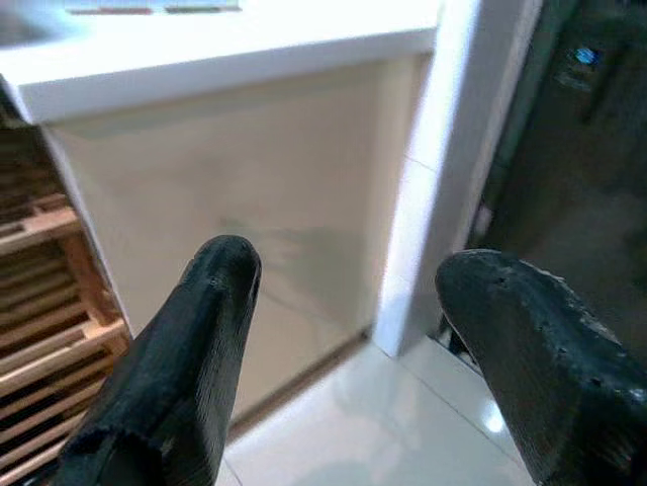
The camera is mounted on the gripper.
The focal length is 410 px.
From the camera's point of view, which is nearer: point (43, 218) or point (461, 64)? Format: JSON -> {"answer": "point (43, 218)"}
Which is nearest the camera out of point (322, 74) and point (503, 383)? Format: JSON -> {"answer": "point (503, 383)"}
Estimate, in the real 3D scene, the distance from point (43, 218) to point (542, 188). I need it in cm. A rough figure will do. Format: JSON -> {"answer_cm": 82}
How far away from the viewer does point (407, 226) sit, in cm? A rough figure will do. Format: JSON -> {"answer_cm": 81}
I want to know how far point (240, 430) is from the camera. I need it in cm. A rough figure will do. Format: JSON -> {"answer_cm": 87}
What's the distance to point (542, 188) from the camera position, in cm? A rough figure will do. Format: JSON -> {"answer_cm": 80}
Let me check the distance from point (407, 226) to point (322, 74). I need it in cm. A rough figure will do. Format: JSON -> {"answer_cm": 39}
